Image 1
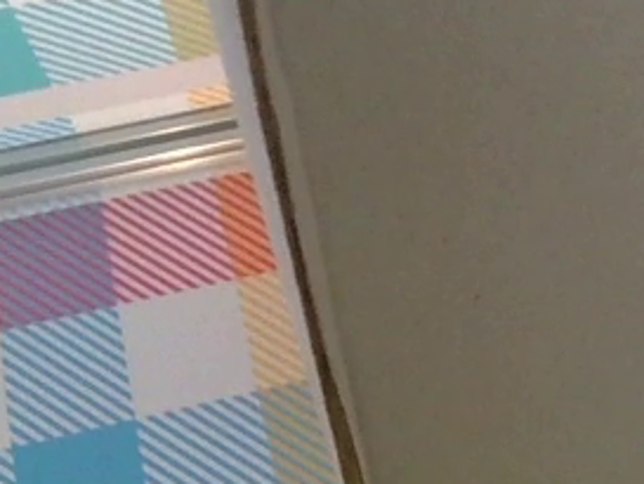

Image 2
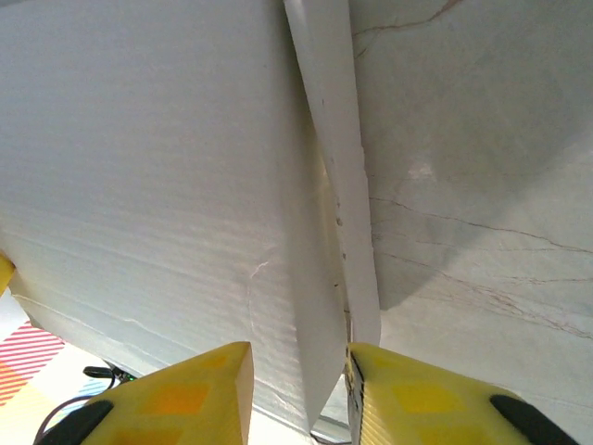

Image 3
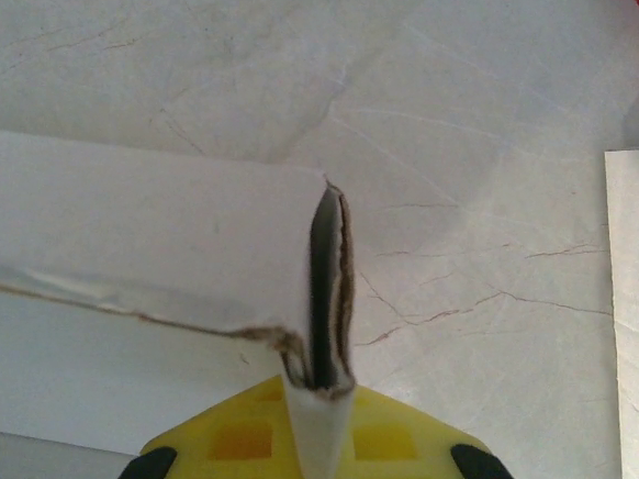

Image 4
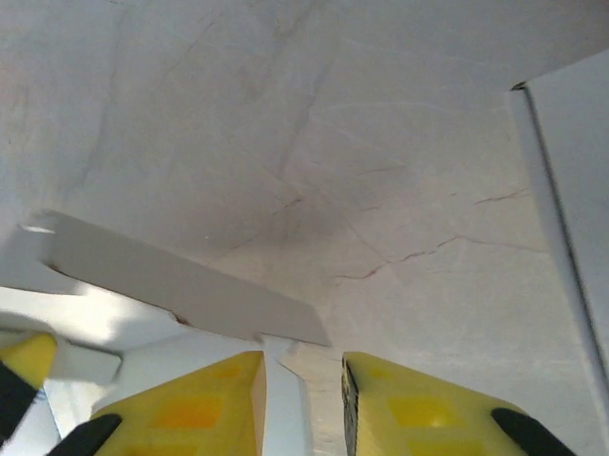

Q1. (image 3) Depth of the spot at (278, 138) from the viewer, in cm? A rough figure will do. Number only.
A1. 15

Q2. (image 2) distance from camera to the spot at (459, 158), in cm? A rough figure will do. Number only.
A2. 10

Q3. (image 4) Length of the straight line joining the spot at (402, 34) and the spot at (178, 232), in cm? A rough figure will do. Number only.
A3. 20

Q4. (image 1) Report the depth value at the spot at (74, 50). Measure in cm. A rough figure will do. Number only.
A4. 63

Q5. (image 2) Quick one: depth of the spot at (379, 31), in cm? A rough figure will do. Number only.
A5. 9

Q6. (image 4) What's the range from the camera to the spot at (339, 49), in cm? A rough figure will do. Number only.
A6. 17

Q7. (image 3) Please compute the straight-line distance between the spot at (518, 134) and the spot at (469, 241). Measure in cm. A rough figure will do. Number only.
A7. 4

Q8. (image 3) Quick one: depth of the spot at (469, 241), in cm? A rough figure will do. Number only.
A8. 15

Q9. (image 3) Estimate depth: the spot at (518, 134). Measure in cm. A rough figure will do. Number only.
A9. 15

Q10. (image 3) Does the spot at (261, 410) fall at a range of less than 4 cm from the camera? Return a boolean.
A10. False

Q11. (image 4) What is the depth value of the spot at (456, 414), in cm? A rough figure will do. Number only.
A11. 6

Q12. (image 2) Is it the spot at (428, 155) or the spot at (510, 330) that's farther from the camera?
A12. spot at (510, 330)

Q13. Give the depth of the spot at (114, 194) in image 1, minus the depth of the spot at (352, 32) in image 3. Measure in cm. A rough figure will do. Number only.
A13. 59

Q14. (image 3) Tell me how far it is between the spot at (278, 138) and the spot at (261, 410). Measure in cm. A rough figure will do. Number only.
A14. 10

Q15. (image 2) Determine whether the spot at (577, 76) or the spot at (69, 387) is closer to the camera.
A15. spot at (577, 76)

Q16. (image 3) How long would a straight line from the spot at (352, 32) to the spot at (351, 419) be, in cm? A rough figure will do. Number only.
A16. 12

